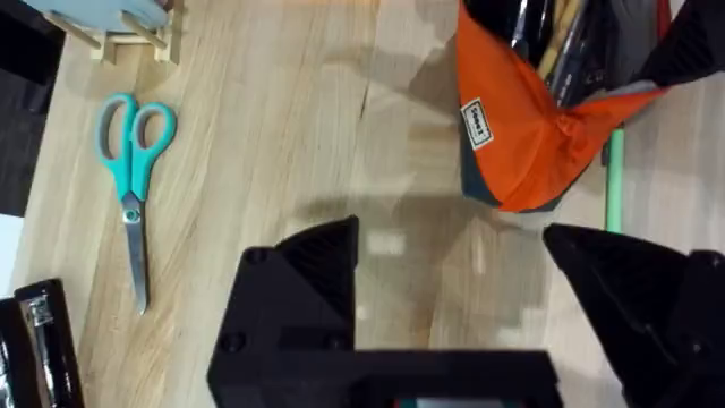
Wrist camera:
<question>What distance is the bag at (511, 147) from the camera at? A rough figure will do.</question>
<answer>Estimated at 30 cm.</answer>
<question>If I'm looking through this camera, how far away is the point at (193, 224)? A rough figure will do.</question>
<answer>Around 39 cm.</answer>
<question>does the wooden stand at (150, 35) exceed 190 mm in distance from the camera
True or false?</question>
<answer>true</answer>
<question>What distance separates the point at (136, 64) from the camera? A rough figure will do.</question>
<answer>Looks like 41 cm.</answer>
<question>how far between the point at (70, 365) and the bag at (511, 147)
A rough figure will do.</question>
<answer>Somewhere around 43 cm.</answer>
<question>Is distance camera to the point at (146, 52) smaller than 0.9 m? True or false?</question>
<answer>true</answer>
